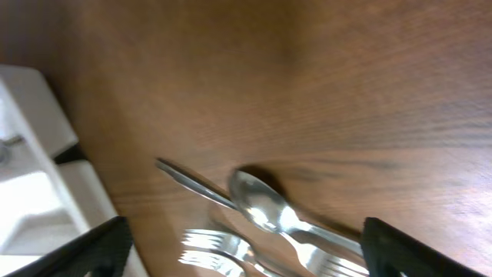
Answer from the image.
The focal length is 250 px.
Q1. How far must the end effector move forward until its tips are level with the spoon at column 262, row 205? Answer in metres. Format: JSON
A1. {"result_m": 0.088}

Q2. how far is the spoon at column 262, row 205 off the gripper centerline, left or right? Answer in metres. Format: JSON Positive means right.
A2. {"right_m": 0.015}

Q3. By how much, and which way, is the fork at column 211, row 261 off to the side of the gripper? Answer in metres. Format: JSON Positive means right.
A3. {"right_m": -0.034}

Q4. how far till the fingertips are even with the fork at column 211, row 261
Answer in metres. Format: JSON
A4. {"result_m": 0.106}

